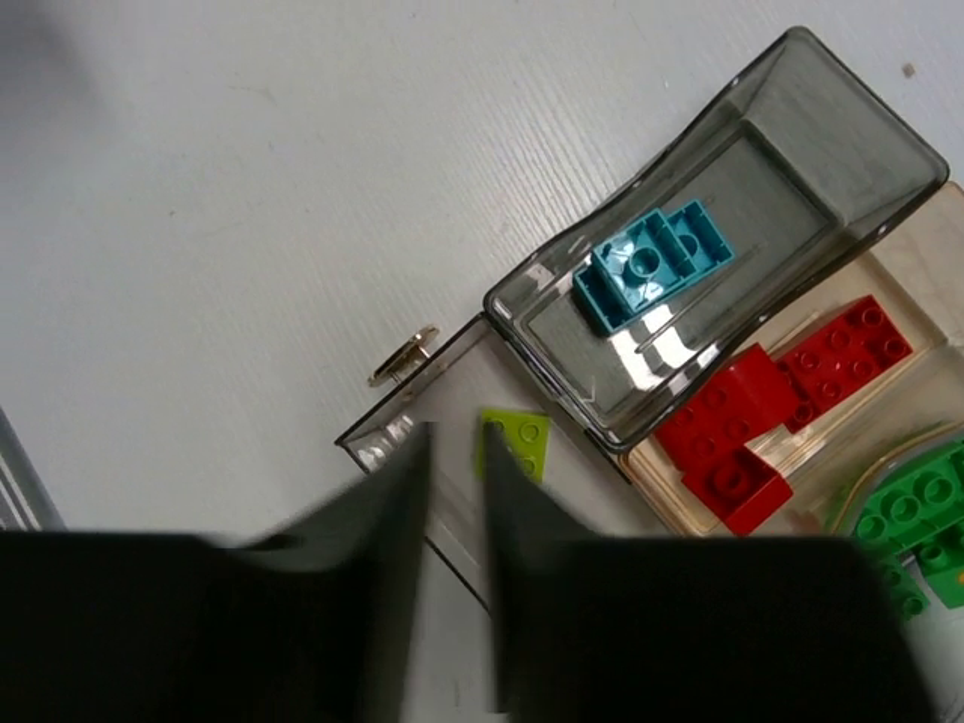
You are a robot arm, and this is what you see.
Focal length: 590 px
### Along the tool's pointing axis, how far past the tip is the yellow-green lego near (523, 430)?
Approx. 6.8 centimeters

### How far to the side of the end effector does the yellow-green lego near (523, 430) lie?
2.5 centimeters right

